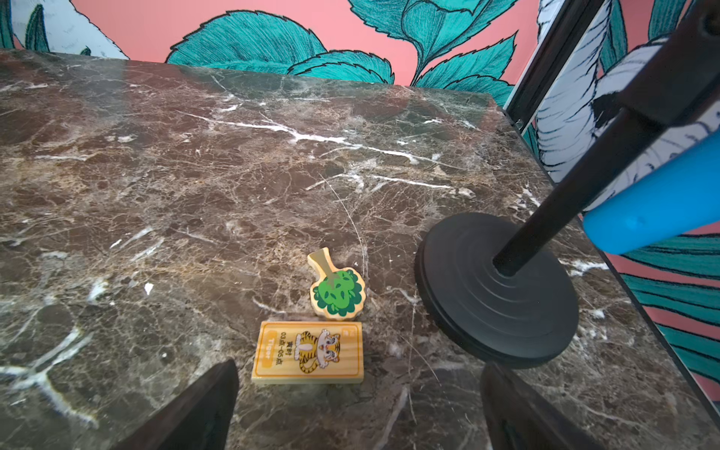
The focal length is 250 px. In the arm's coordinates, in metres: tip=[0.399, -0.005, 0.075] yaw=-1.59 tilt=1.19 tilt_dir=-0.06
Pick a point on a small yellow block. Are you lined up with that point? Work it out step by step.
Small yellow block: pixel (306, 352)
Spot straight below the gripper: (347, 406)
Offset right in the picture ≈ -0.025 m
Offset up in the picture ≈ 0.022 m
Picture right, in the arm's axes = (cos(yaw), sin(yaw)) = (cos(-1.59), sin(-1.59)) = (-0.019, -1.000)
Picture up, in the arm's axes = (-sin(yaw), cos(yaw)) = (1.000, -0.019)
Move = offset right · picture right + offset up · picture up = -0.025 · (-0.019, -1.000) + 0.022 · (1.000, -0.019) = (0.022, 0.025) m
Goal = tip + move = (0.399, -0.005) + (0.022, 0.025) = (0.421, 0.020) m
Distance to move = √(0.022² + 0.025²) = 0.033 m
Lined up (within 0.02 m)? 0.033 ≥ 0.02, so no
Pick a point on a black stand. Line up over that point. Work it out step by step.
Black stand: pixel (496, 289)
Spot straight below the gripper: (347, 406)
Offset right in the picture ≈ 0.105 m
Offset up in the picture ≈ 0.067 m
Picture right, in the arm's axes = (cos(yaw), sin(yaw)) = (cos(-1.59), sin(-1.59)) = (-0.019, -1.000)
Picture up, in the arm's axes = (-sin(yaw), cos(yaw)) = (1.000, -0.019)
Move = offset right · picture right + offset up · picture up = 0.105 · (-0.019, -1.000) + 0.067 · (1.000, -0.019) = (0.065, -0.106) m
Goal = tip + move = (0.399, -0.005) + (0.065, -0.106) = (0.464, -0.111) m
Distance to move = √(0.065² + (-0.106)²) = 0.124 m
Already lined up (within 0.02 m)? 0.124 ≥ 0.02, so no
